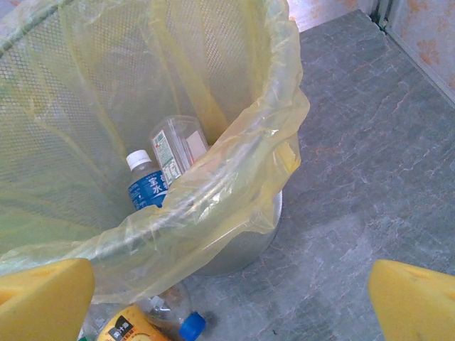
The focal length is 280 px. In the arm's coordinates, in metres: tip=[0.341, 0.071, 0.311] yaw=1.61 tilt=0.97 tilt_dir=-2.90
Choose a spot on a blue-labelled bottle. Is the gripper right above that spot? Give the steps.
Blue-labelled bottle: at (147, 190)
Where the gripper would land: (294, 303)
Offset right in the picture ≈ -0.158 m
Offset up in the picture ≈ 0.124 m
Picture right, in the arm's axes = (cos(yaw), sin(yaw)) = (cos(1.61), sin(1.61)) = (-0.039, 0.999)
Picture up, in the arm's axes = (-sin(yaw), cos(yaw)) = (-0.999, -0.039)
Move = offset right × picture right + offset up × picture up = -0.158 × (-0.039, 0.999) + 0.124 × (-0.999, -0.039) = (-0.118, -0.163) m
Target = tip + move = (0.341, 0.071) + (-0.118, -0.163) = (0.223, -0.092) m
Distance to move = √((-0.118)² + (-0.163)²) = 0.201 m
Lined up (within 0.02 m)? 0.201 ≥ 0.02, so no
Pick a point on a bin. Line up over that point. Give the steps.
Bin: at (94, 70)
Where the gripper would land: (294, 303)
Offset right in the picture ≈ -0.157 m
Offset up in the picture ≈ 0.201 m
Picture right, in the arm's axes = (cos(yaw), sin(yaw)) = (cos(1.61), sin(1.61)) = (-0.039, 0.999)
Picture up, in the arm's axes = (-sin(yaw), cos(yaw)) = (-0.999, -0.039)
Move = offset right × picture right + offset up × picture up = -0.157 × (-0.039, 0.999) + 0.201 × (-0.999, -0.039) = (-0.195, -0.165) m
Target = tip + move = (0.341, 0.071) + (-0.195, -0.165) = (0.146, -0.094) m
Distance to move = √((-0.195)² + (-0.165)²) = 0.255 m
Lined up already (within 0.02 m)? 0.255 ≥ 0.02, so no
